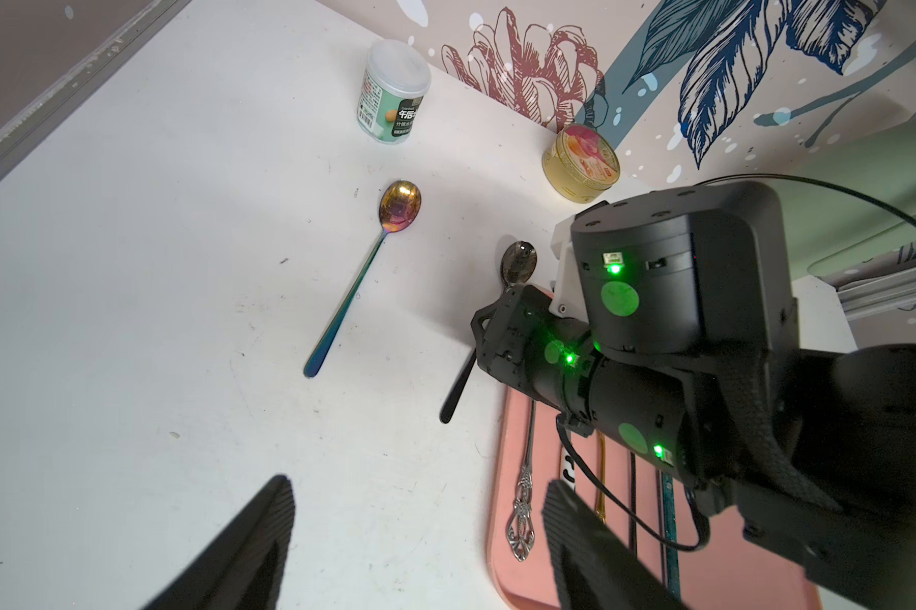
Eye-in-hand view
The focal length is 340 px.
What planar nudge makes the fingers point straight at the pink tray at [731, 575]? Answer: Needs 30.4 cm right and 29.1 cm down to point at the pink tray.
In this picture, how far from the camera is the pink tray? Answer: 33.5 cm, roughly.
